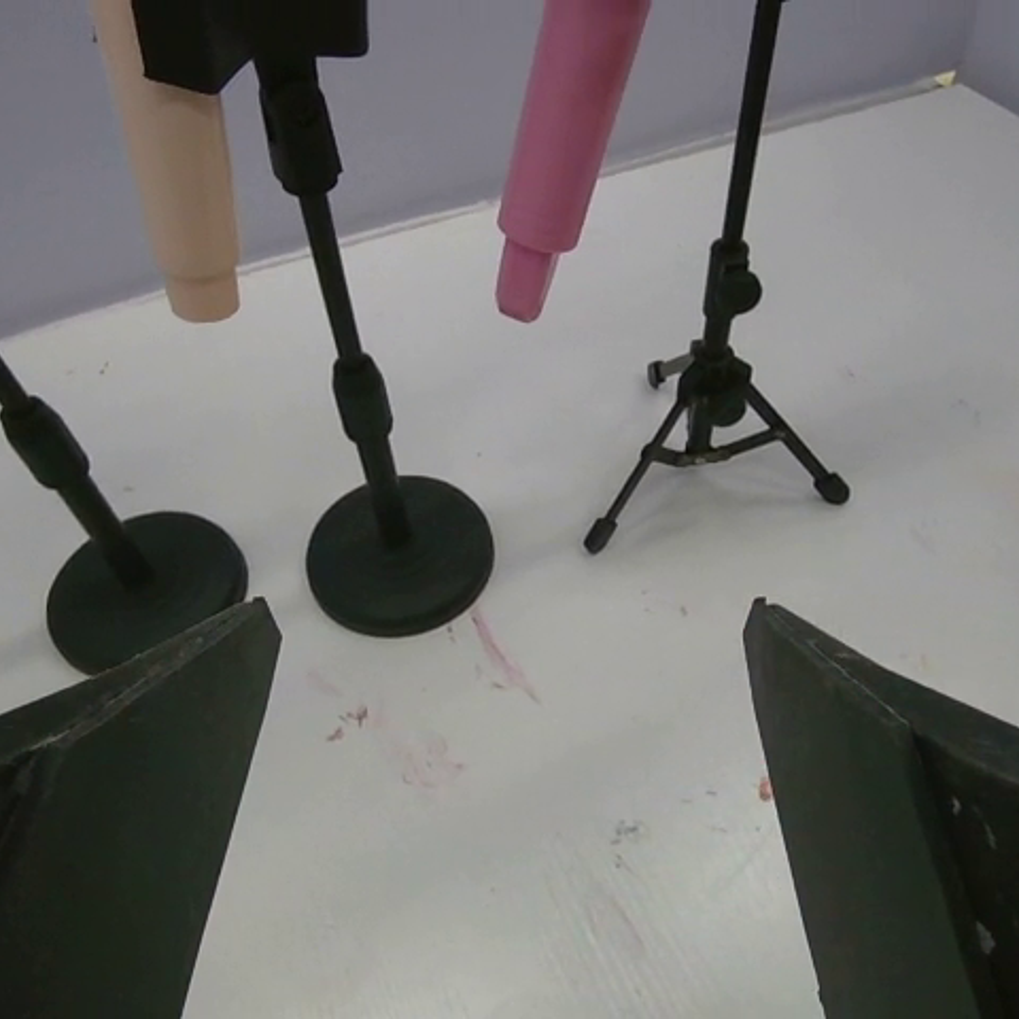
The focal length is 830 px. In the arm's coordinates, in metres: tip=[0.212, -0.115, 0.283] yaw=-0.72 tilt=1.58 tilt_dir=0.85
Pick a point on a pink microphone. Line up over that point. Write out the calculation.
Pink microphone: pixel (589, 37)
Going straight down, the gripper lands at: (543, 969)
Error right in the picture ≈ 0.020 m
Error up in the picture ≈ 0.204 m
Picture right, in the arm's axes = (cos(yaw), sin(yaw)) = (cos(-0.72), sin(-0.72)) = (0.752, -0.659)
Picture up, in the arm's axes = (-sin(yaw), cos(yaw)) = (0.659, 0.752)
Move = error right * picture right + error up * picture up = 0.020 * (0.752, -0.659) + 0.204 * (0.659, 0.752) = (0.149, 0.140) m
Target = tip + move = (0.212, -0.115) + (0.149, 0.140) = (0.361, 0.025) m
Distance to move = sqrt(0.149^2 + 0.140^2) = 0.204 m
Lined up to begin with (within 0.02 m)? 0.204 >= 0.02, so no
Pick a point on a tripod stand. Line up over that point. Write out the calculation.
Tripod stand: pixel (716, 391)
Going straight down, the gripper lands at: (543, 969)
Error right in the picture ≈ 0.096 m
Error up in the picture ≈ 0.267 m
Picture right, in the arm's axes = (cos(yaw), sin(yaw)) = (cos(-0.72), sin(-0.72)) = (0.752, -0.659)
Picture up, in the arm's axes = (-sin(yaw), cos(yaw)) = (0.659, 0.752)
Move = error right * picture right + error up * picture up = 0.096 * (0.752, -0.659) + 0.267 * (0.659, 0.752) = (0.248, 0.138) m
Target = tip + move = (0.212, -0.115) + (0.248, 0.138) = (0.460, 0.023) m
Distance to move = sqrt(0.248^2 + 0.138^2) = 0.284 m
Lined up to begin with (within 0.02 m)? 0.284 >= 0.02, so no
